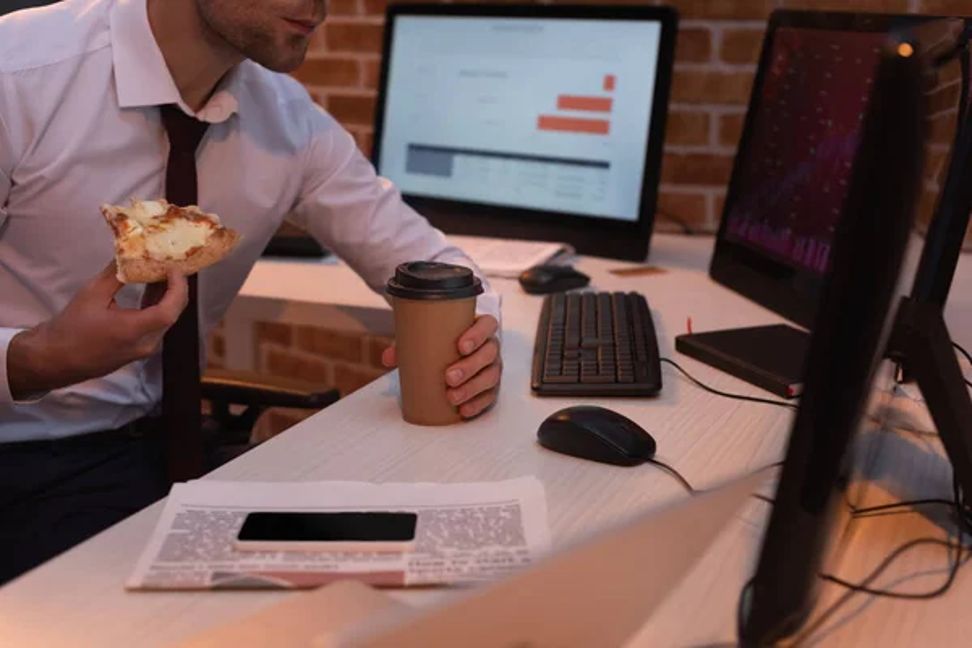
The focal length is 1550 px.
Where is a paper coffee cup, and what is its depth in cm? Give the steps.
Pixel: (430, 334)
Edge pixels: (423, 425), (436, 263)
Size in the image = √((436 - 423)² + (425 - 263)²) = 163 px
True size ≈ 15.3 cm
Distance from the camera = focal length · true size / size in the image = 1550 · 15.3 / 163 = 145.5 cm
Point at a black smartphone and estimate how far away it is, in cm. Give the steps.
Pixel: (328, 532)
Edge pixels: (237, 535), (413, 530)
Size in the image = √((413 - 237)² + (535 - 530)²) = 176 px
True size ≈ 13.8 cm
Distance from the camera = focal length · true size / size in the image = 1550 · 13.8 / 176 = 121.5 cm
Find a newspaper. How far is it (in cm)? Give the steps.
Pixel: (434, 556)
Edge pixels: (146, 546), (545, 527)
Size in the image = √((545 - 146)² + (546 - 527)²) = 399 px
True size ≈ 31.0 cm
Distance from the camera = focal length · true size / size in the image = 1550 · 31.0 / 399 = 120.4 cm
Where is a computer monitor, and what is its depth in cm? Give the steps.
Pixel: (848, 342)
Edge pixels: (770, 643), (916, 31)
Size in the image = √((916 - 770)² + (643 - 31)²) = 629 px
True size ≈ 38.8 cm
Distance from the camera = focal length · true size / size in the image = 1550 · 38.8 / 629 = 95.6 cm
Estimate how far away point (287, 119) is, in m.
1.87
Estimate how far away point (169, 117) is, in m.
1.69
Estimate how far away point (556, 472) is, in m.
1.35
